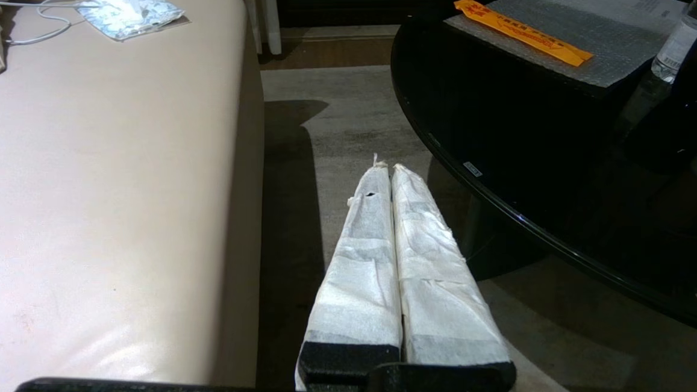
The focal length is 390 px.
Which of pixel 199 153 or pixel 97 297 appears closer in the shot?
pixel 97 297

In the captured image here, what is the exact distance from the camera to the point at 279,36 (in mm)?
1461

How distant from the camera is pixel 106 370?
0.998 ft

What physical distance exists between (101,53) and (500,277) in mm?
854

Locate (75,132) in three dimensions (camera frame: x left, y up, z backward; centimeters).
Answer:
(33.7, 7.9, -48.1)

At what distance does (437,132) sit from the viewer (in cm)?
50.5

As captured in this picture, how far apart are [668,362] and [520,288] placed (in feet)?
0.942

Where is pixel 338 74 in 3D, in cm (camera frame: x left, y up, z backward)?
(3.7, 43.8, -141.2)

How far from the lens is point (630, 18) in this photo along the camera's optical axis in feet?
2.461

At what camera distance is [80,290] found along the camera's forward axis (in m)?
0.346

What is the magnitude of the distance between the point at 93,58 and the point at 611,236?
0.731 m

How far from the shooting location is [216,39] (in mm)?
650

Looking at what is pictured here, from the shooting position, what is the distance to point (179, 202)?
415 mm

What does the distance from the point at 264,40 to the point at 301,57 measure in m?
0.161

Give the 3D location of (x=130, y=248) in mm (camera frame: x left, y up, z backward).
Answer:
(210, -51, -376)

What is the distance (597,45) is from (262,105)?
67.3cm

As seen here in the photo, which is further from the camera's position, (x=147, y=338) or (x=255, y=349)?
(x=255, y=349)

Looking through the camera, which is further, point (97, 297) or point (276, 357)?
point (276, 357)

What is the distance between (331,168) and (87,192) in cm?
70.4

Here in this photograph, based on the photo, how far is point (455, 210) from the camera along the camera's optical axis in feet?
3.227

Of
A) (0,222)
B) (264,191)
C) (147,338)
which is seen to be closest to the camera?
(147,338)

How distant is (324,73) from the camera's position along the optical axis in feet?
4.672

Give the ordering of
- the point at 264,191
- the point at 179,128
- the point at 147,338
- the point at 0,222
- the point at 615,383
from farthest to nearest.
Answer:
1. the point at 264,191
2. the point at 615,383
3. the point at 179,128
4. the point at 0,222
5. the point at 147,338
